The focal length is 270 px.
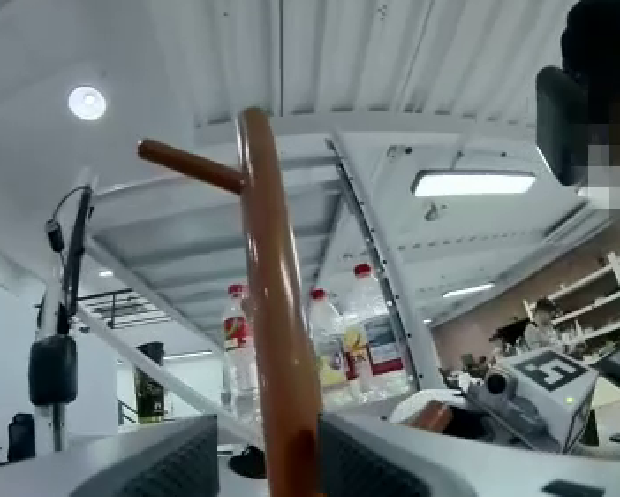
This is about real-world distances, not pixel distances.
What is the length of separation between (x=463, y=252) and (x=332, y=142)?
389.3 cm

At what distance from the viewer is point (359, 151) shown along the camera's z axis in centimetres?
194.7

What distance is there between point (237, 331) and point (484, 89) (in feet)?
7.08

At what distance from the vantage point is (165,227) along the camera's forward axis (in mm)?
551

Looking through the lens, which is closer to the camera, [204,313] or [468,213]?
[204,313]

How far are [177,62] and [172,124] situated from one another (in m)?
0.38

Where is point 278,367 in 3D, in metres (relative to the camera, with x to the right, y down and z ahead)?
(-0.014, 0.055, 0.116)

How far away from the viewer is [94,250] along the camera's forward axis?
495 mm

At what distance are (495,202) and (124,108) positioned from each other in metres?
3.66

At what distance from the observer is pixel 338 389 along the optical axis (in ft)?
1.29

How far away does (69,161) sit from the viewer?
133.0cm

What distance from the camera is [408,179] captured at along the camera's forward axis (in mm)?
2331

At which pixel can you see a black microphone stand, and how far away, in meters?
[57, 358], 0.258 meters

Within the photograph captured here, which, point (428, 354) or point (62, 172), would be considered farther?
point (62, 172)

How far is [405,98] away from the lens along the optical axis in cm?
160.5

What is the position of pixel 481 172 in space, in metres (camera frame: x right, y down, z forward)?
(1.262, -0.586, 1.846)

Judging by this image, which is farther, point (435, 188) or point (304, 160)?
point (435, 188)

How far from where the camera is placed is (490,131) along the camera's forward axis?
5.974 ft
